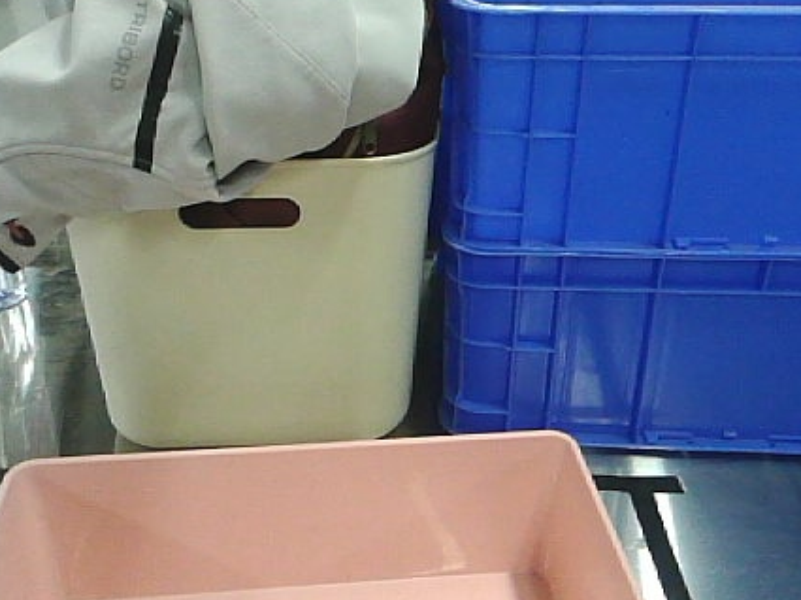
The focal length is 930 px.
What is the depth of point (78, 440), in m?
0.711
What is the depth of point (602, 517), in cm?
48.9
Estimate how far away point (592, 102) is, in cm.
57.4
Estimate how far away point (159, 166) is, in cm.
48.0
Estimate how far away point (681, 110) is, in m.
0.576
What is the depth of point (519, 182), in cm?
60.0
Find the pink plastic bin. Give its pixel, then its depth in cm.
(487, 572), 57.4 cm
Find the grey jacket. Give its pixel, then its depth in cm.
(219, 4), 45.9 cm
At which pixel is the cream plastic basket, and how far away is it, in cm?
(285, 306), 62.7 cm
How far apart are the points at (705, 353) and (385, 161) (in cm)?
26.8
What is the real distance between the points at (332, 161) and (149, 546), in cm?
25.7
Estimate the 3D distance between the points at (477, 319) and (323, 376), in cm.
11.6
